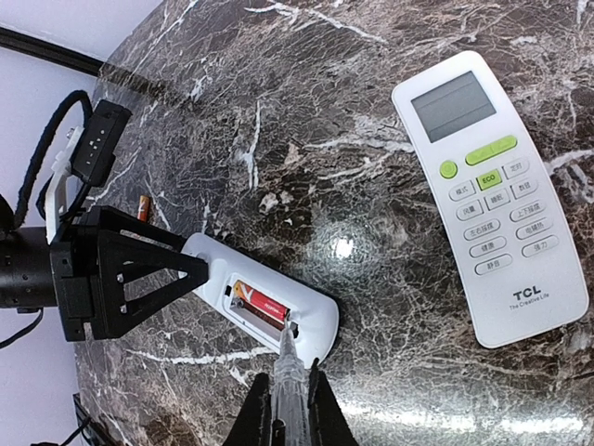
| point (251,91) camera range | 24 centimetres |
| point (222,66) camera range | 27 centimetres |
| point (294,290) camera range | 18 centimetres |
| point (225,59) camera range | 27 centimetres |
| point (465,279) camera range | 12 centimetres |
